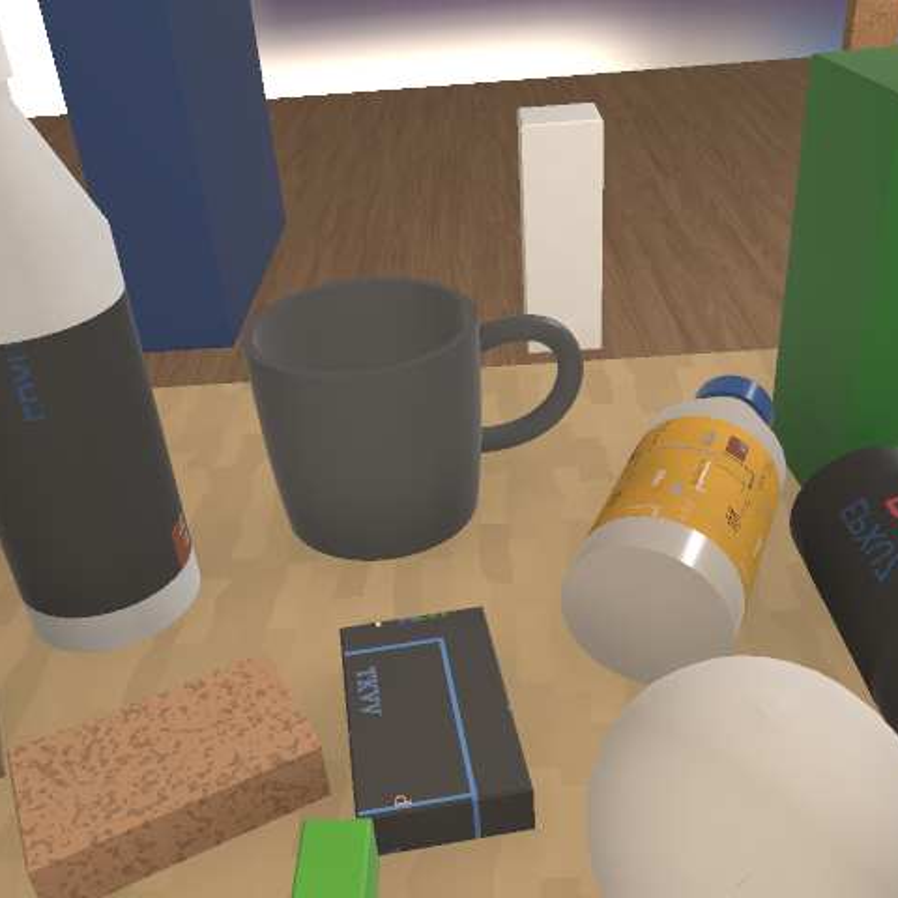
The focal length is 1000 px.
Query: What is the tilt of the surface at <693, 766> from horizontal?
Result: 34 deg.
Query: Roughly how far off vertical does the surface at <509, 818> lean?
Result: 0 deg.
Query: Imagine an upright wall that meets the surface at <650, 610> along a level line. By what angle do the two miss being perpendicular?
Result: 90 deg.
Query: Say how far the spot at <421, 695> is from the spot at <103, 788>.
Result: 85 mm.
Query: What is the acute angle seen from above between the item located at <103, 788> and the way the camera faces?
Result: 65 deg.
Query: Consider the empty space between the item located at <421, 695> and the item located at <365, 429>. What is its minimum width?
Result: 48 mm.
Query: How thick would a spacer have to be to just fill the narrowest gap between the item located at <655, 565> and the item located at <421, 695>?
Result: 22 mm.
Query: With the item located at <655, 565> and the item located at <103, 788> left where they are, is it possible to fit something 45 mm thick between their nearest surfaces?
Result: Yep.
